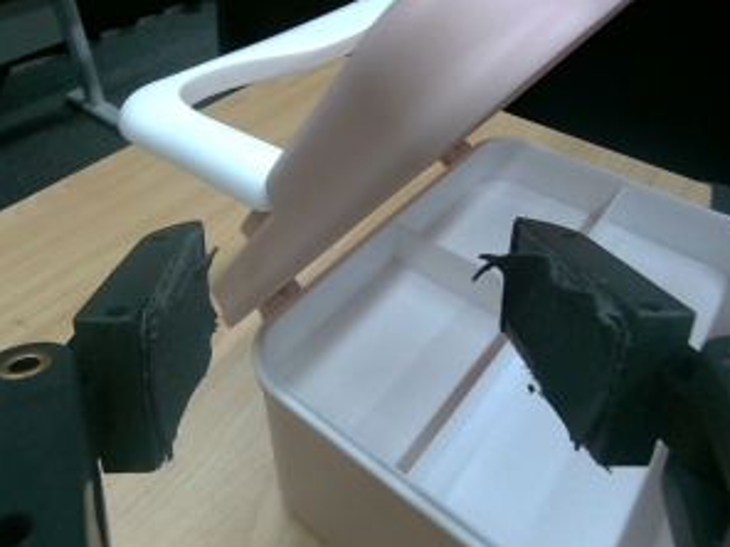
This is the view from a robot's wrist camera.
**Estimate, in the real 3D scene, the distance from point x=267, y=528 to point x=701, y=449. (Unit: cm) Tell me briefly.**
About 25.5 centimeters apart.

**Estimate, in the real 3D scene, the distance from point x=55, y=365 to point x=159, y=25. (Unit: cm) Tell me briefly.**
About 269.9 centimeters apart.

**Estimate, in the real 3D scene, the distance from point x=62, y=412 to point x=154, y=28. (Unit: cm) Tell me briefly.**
About 267.6 centimeters apart.

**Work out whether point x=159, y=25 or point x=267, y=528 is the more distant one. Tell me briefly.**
Point x=159, y=25, by depth.

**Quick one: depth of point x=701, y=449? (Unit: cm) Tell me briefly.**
Roughly 7.0 centimeters from the viewpoint.

